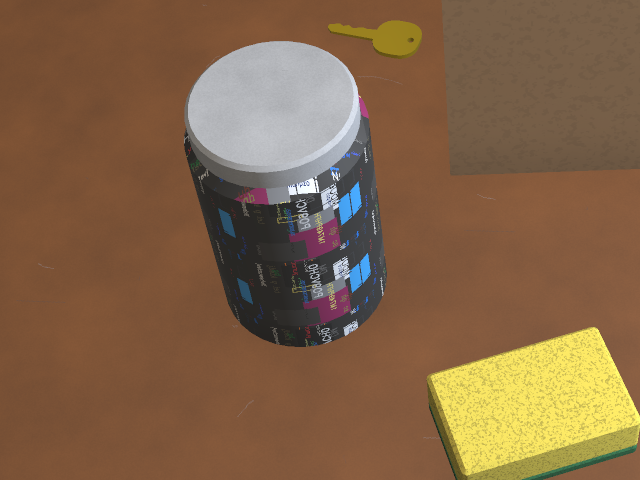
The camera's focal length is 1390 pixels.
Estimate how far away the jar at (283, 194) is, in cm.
64.8
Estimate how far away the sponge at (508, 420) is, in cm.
64.0
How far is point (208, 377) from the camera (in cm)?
70.5
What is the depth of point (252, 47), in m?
0.640
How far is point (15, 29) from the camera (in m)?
0.874
